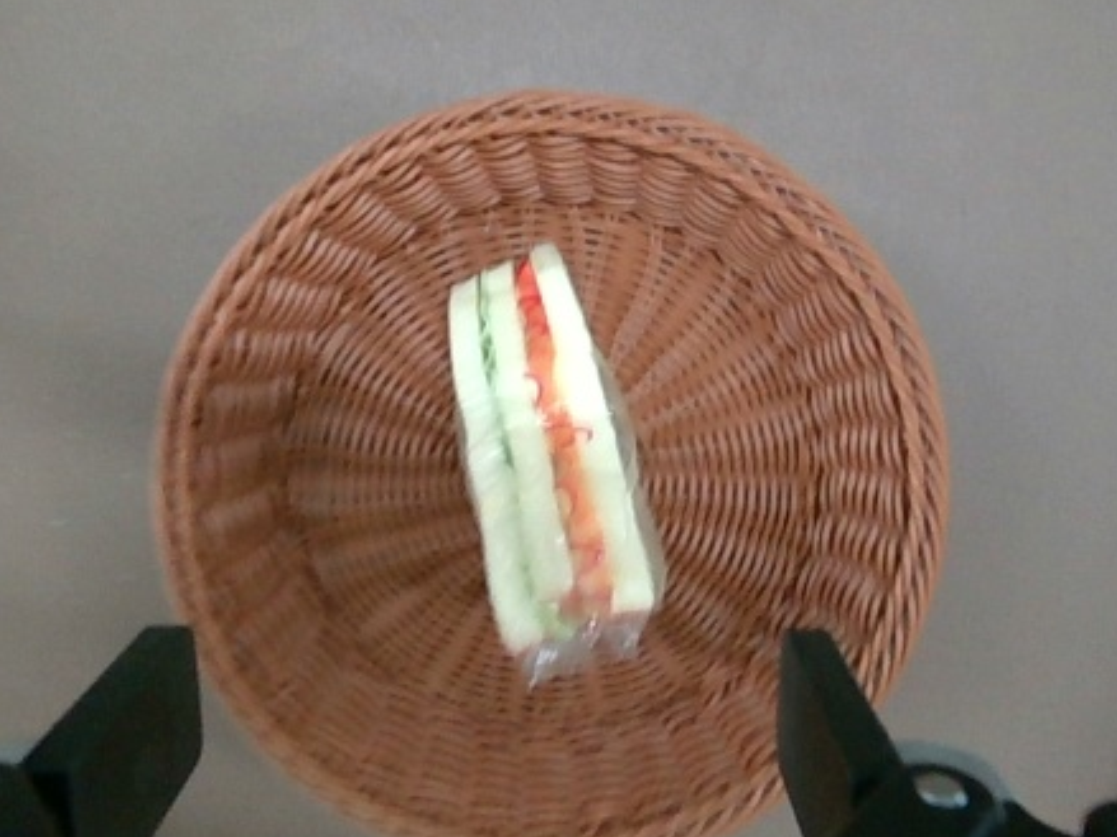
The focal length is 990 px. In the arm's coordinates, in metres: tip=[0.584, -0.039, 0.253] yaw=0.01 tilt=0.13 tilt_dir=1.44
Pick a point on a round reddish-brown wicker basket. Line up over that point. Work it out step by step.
Round reddish-brown wicker basket: at (756, 334)
Going straight down, the gripper lands at: (519, 479)
Gap right in the picture ~ 0.094 m
Gap up in the picture ~ 0.041 m
Picture right, in the arm's axes = (cos(yaw), sin(yaw)) = (cos(0.01), sin(0.01)) = (1.000, 0.010)
Picture up, in the arm's axes = (-sin(yaw), cos(yaw)) = (-0.010, 1.000)
Move = gap right * picture right + gap up * picture up = 0.094 * (1.000, 0.010) + 0.041 * (-0.010, 1.000) = (0.094, 0.042) m
Goal = tip + move = (0.584, -0.039) + (0.094, 0.042) = (0.678, 0.003) m
Length of the move = sqrt(0.094**2 + 0.042**2) = 0.103 m
Lined up before the move (within 0.02 m)? 0.103 >= 0.02, so no
